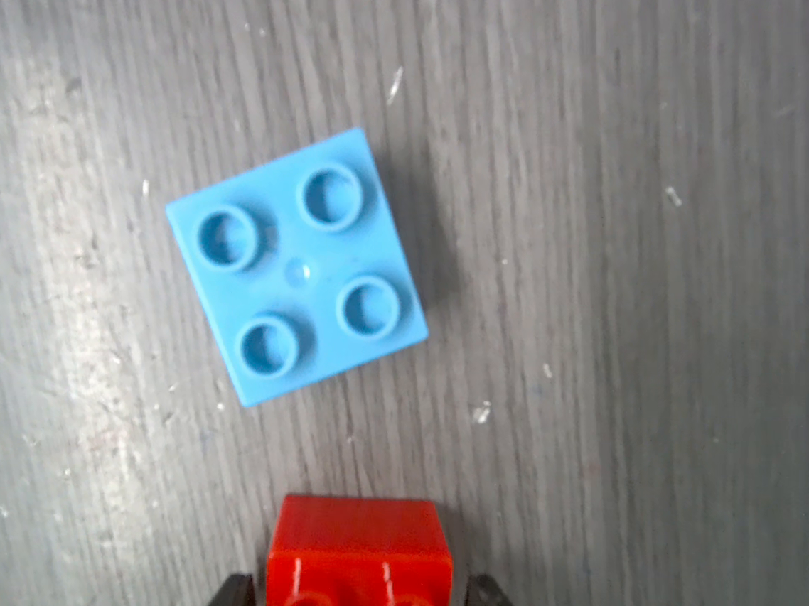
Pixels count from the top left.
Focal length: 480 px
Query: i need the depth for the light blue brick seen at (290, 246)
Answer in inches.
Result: 2.8 in
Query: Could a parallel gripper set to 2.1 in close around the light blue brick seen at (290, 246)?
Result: yes
